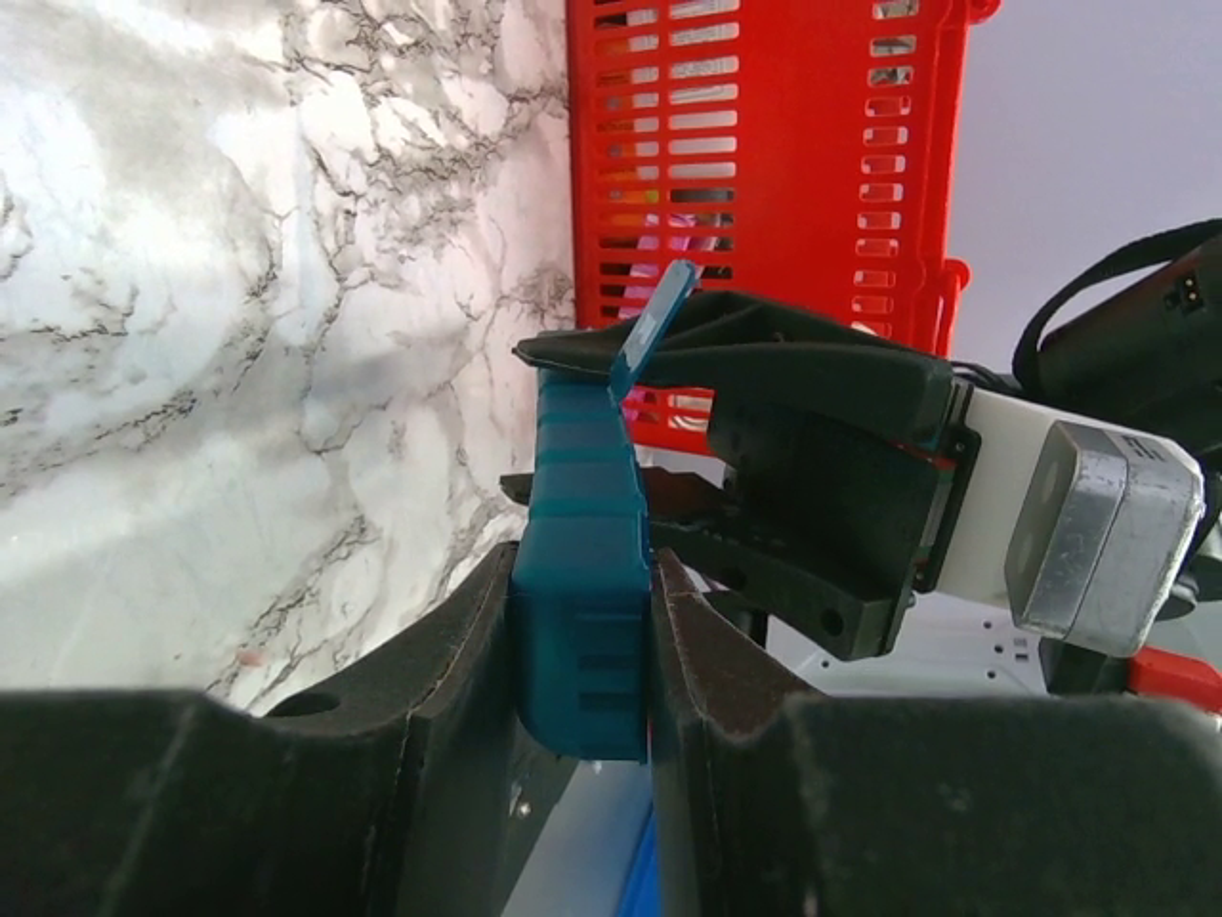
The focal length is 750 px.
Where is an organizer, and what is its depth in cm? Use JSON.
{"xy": [766, 142], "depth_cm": 45.4}
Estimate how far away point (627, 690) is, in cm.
11.9
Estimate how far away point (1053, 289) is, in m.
0.751
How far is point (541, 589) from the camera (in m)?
0.116
